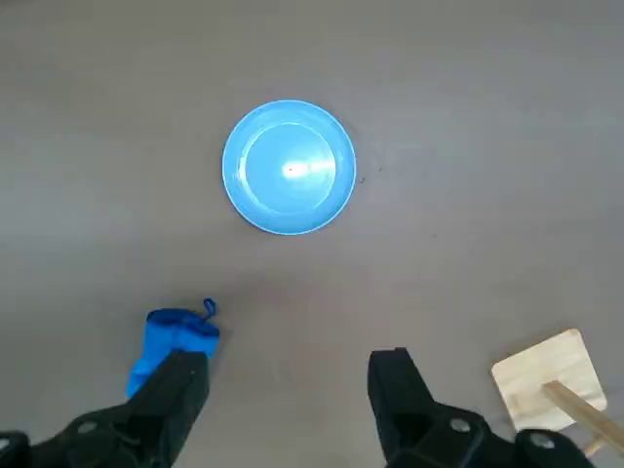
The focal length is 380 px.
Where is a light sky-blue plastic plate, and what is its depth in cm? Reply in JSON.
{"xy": [289, 155], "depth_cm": 57.6}
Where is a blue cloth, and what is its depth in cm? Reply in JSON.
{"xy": [172, 329], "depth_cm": 56.1}
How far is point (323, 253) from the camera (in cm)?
60.1
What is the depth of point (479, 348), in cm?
63.2
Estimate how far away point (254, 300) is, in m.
0.605
